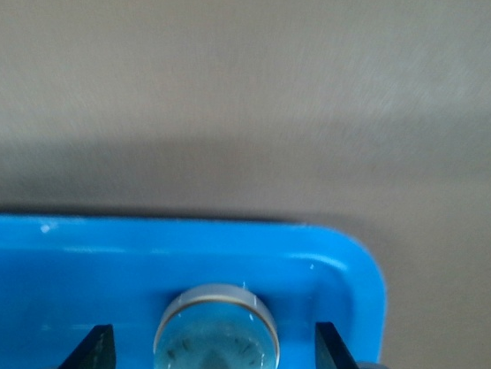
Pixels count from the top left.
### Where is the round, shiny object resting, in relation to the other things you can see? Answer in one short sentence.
It is in the blue tray.

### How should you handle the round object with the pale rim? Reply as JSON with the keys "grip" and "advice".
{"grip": "gentle, from opposite sides", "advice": "Its surface looks smooth and shiny, so close slowly and check that it isn't slipping before lifting."}

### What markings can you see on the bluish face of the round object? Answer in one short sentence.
It has small dark marks on it, which are too blurry to make out.

### Tell me the gap between the fingertips and the spot located at (215,348). Answer in mm.
19 mm

